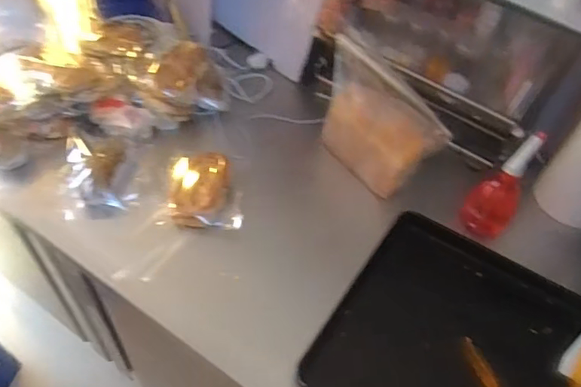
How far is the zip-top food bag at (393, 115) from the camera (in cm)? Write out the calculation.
Edges: (335, 38), (446, 145)
True size ≈ 29.2 cm
Size in the image = √((446 − 335)² + (145 − 38)²) = 154 px
Focal length ≈ 500 px
Depth = focal length × true size / size in the image = 500 × 29.2 / 154 = 94.8 cm
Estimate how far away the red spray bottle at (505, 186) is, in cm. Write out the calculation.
Edges: (536, 132), (479, 239)
True size ≈ 21.8 cm
Size in the image = √((536 − 479)² + (239 − 132)²) = 121 px
Depth = focal length × true size / size in the image = 500 × 21.8 / 121 = 90.1 cm
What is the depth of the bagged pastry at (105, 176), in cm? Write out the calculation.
Edges: (100, 137), (100, 218)
True size ≈ 14.9 cm
Size in the image = 218 − 137 = 81 px
Depth = focal length × true size / size in the image = 500 × 14.9 / 81 = 92.0 cm
